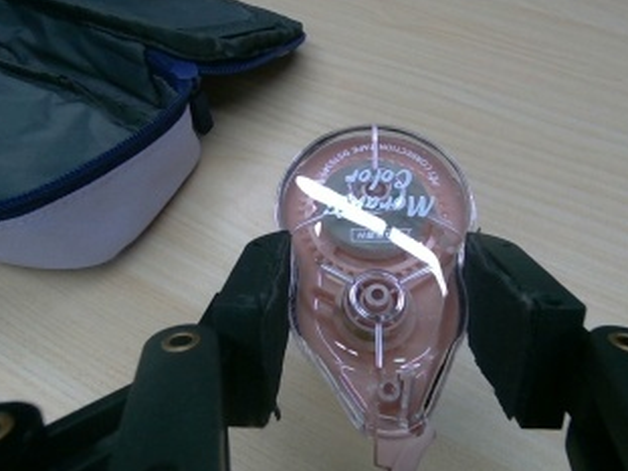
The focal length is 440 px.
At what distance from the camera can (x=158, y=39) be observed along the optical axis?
20.6 centimetres

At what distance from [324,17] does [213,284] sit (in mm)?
205

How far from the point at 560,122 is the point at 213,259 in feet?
0.66

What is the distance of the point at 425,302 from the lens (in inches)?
3.54

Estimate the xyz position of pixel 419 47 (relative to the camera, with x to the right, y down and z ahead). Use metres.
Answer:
(0.067, -0.120, 0.277)

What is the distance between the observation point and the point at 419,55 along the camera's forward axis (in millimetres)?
272

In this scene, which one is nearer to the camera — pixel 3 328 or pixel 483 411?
pixel 483 411

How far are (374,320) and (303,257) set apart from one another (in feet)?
0.07

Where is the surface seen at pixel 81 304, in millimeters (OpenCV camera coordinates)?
(-96, 29, 187)

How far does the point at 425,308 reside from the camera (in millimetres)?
89

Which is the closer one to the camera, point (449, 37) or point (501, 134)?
point (501, 134)

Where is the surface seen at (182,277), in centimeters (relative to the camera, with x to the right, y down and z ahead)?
(-5.6, 1.8, 19.2)

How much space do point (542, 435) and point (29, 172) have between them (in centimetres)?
24.8

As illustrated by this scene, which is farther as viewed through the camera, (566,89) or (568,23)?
(568,23)

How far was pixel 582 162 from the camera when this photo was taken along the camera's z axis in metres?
0.22

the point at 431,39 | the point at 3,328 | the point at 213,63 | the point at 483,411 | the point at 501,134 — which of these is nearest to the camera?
the point at 483,411

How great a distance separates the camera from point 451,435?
154mm

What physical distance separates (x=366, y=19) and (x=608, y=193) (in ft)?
0.62

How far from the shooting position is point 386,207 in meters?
0.10

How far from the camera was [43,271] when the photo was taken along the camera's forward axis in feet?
0.64

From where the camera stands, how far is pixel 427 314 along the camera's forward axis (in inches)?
3.50

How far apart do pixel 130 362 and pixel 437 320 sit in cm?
13.2

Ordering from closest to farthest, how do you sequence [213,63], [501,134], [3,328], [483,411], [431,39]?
[483,411], [3,328], [213,63], [501,134], [431,39]
